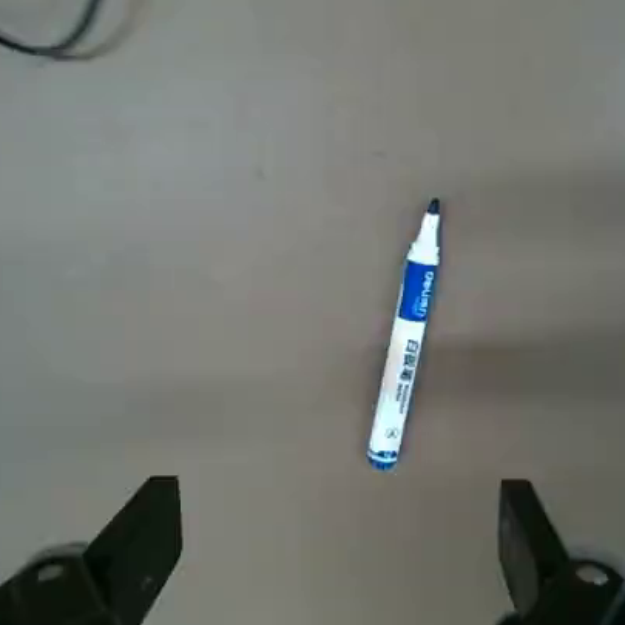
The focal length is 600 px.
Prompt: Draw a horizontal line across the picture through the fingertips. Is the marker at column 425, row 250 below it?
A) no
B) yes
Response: A) no

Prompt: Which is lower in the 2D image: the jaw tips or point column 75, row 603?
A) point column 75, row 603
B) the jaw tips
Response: A) point column 75, row 603

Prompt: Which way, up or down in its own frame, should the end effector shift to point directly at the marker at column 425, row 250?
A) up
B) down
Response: A) up

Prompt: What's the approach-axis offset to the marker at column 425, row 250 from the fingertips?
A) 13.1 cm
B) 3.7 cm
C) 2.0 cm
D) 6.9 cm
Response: A) 13.1 cm

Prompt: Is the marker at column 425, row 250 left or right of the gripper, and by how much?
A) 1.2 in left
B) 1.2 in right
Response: B) 1.2 in right

